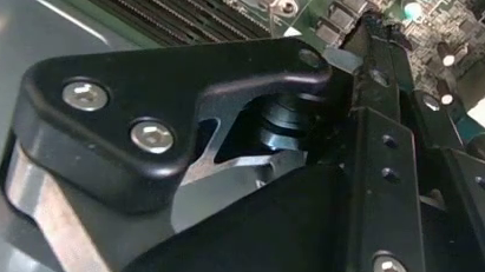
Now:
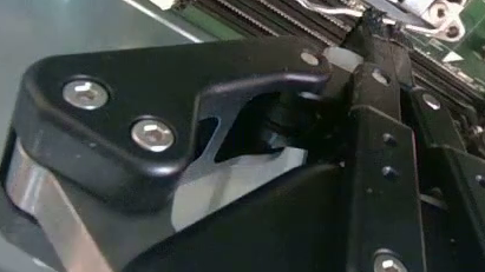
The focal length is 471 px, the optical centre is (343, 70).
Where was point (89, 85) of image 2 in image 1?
on the gripper
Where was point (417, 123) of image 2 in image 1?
on the gripper
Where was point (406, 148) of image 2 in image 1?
on the gripper
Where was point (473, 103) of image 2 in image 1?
hidden
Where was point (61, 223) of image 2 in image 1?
on the gripper
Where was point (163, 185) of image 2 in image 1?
on the gripper
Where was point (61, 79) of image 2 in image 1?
on the gripper
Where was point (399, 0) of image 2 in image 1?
out of view
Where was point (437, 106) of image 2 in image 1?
on the gripper
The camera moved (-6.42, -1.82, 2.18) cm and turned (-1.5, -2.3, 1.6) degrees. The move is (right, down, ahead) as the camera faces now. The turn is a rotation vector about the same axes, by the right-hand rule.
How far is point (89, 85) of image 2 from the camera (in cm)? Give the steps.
In image 1: it moves with the camera, so can't triangulate
Depth ≈ 7.2 cm
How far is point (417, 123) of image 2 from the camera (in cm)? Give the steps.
In image 1: it moves with the camera, so can't triangulate
Depth ≈ 11.4 cm
